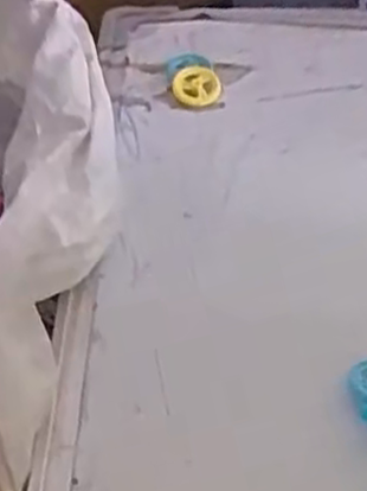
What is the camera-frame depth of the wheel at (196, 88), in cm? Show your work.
Edges: (170, 87), (222, 87)
True size across the view ≈ 3.3 cm
Size in pixels = 222 - 170 = 52 px
Focal length ≈ 870 px
Depth = focal length × true size / size in pixels = 870 × 3.3 / 52 = 55.2 cm
